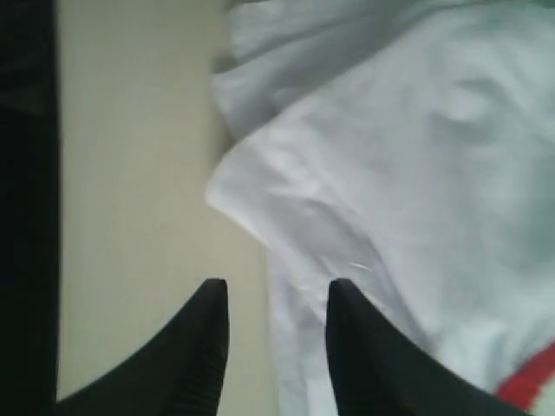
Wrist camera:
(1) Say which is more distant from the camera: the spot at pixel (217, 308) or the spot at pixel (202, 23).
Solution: the spot at pixel (202, 23)
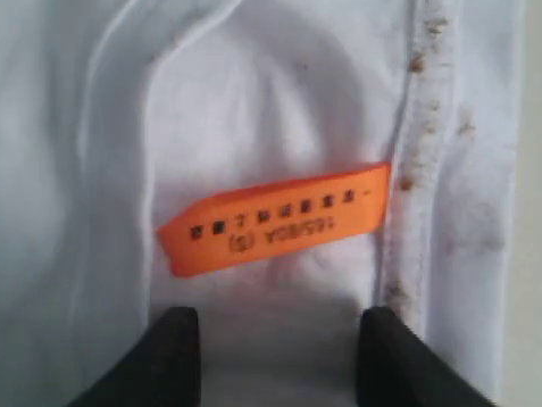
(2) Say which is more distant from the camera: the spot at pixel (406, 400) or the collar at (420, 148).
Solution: the collar at (420, 148)
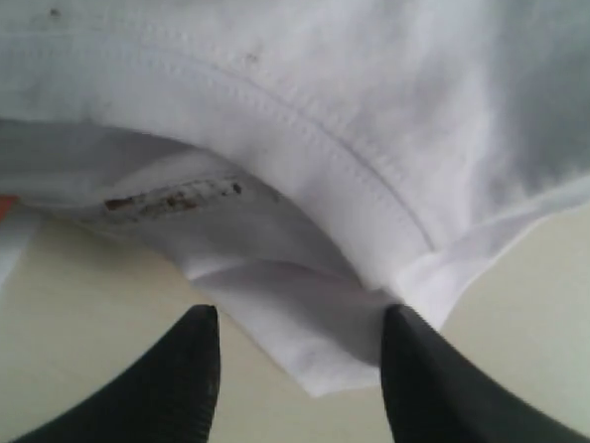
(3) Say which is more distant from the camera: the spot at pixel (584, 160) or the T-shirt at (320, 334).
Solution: the T-shirt at (320, 334)
